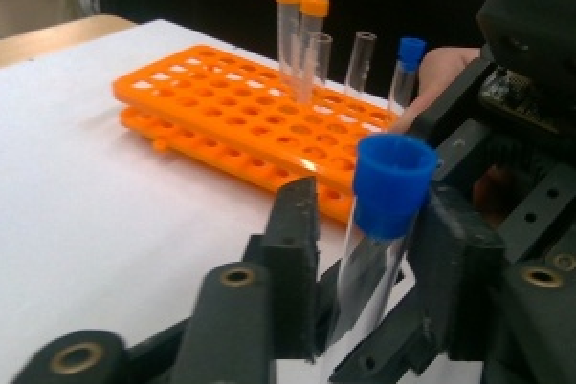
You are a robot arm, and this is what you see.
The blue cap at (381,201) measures 0.6 inches across.
